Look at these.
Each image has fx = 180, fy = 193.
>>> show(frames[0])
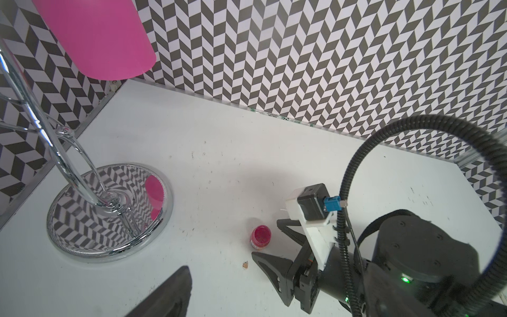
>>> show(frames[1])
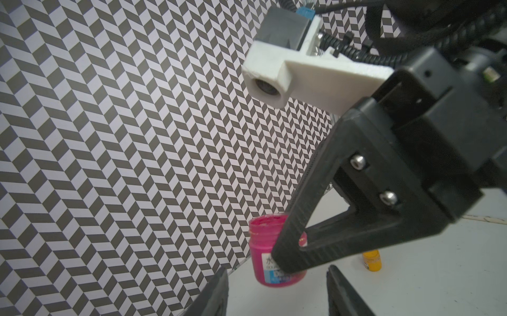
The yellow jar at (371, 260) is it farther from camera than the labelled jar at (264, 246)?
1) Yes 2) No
1)
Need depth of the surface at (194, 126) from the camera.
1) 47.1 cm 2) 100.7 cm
1)
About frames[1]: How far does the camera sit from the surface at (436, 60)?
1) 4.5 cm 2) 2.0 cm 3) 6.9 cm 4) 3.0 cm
3)
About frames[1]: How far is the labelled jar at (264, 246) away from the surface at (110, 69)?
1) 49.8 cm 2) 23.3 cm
1)
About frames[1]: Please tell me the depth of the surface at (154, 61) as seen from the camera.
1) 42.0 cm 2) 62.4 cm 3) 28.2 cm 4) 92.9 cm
1)
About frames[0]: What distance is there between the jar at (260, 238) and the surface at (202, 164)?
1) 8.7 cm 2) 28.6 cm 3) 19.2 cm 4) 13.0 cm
3)
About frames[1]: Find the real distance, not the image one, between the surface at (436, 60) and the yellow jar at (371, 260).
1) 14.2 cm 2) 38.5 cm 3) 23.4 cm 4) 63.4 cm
2)
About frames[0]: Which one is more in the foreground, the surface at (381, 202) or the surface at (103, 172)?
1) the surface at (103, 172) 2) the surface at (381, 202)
1)
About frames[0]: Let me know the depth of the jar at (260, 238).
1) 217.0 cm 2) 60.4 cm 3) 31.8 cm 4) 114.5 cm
3)
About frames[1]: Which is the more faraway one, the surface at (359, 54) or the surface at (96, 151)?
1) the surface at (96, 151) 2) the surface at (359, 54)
1)
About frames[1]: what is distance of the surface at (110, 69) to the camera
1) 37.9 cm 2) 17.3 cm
1)
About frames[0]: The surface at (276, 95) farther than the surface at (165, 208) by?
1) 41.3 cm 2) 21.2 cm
2)
